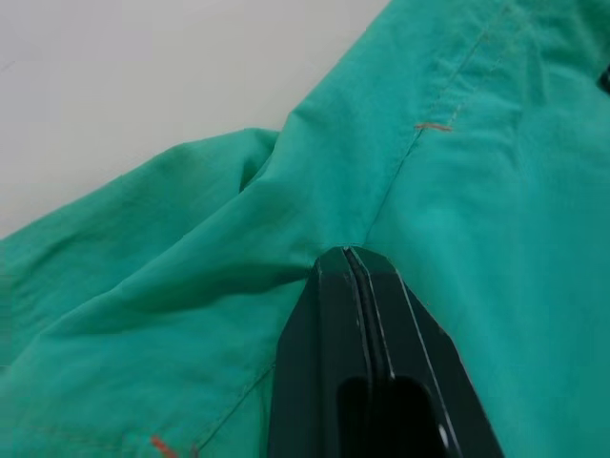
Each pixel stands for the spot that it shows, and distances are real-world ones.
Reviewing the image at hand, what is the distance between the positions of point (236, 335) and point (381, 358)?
3.7 centimetres

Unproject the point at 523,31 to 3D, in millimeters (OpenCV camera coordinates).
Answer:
(71, -64, 120)

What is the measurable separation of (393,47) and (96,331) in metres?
0.11

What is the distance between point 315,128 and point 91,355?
72 mm

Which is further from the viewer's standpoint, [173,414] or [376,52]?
[376,52]

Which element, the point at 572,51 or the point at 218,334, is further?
the point at 572,51

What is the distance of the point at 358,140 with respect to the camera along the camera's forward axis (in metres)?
0.10

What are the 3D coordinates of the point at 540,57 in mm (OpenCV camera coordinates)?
(76, -55, 119)

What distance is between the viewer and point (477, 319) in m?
0.09

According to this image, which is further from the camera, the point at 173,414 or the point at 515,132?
the point at 515,132

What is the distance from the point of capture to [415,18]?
0.11 metres

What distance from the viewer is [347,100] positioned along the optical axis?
0.10 metres

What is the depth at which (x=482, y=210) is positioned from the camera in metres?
0.10

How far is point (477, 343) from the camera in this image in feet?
0.28

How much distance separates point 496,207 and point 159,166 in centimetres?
8.9

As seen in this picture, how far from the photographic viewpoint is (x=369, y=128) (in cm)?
10.2

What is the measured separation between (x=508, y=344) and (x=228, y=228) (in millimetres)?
71

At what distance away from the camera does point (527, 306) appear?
0.305 ft

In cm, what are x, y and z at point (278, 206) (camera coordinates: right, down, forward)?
(-0.6, -0.5, 8.9)

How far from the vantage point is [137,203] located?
0.09m

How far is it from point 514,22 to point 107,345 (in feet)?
0.49
